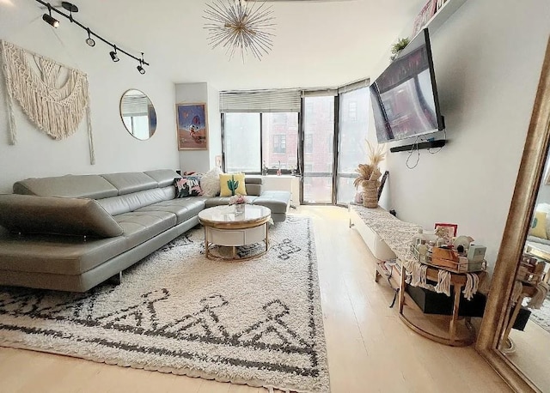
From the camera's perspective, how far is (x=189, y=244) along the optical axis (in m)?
3.04

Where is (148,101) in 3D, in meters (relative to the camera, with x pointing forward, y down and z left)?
(4.00, -1.56, 2.08)

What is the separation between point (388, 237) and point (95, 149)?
135 inches

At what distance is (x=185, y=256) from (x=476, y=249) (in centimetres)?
250

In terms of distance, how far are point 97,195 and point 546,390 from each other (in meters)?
3.56

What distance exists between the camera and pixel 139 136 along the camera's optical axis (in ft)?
12.5

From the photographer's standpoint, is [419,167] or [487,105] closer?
[487,105]

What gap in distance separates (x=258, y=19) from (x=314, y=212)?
3.26 metres

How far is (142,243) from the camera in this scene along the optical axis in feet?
7.45

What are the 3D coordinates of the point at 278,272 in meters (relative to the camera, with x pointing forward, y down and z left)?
(2.29, 0.71, -0.03)

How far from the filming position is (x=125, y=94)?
137 inches

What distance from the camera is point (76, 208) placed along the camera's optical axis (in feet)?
5.69

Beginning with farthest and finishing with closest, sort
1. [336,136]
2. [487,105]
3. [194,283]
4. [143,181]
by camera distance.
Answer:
[336,136], [143,181], [194,283], [487,105]

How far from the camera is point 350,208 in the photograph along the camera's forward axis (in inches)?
147

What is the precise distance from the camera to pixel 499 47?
1425 millimetres

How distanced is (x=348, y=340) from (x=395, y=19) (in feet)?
9.87

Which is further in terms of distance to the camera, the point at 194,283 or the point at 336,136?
the point at 336,136

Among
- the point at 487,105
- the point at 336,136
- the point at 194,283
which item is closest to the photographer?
the point at 487,105

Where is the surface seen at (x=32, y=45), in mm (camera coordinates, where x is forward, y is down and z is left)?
(2279, -1416, 2267)

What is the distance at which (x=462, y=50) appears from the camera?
70.0 inches

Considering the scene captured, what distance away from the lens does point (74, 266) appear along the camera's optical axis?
1.62 meters

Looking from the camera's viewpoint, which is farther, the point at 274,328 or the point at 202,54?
the point at 202,54

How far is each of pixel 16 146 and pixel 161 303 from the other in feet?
6.48
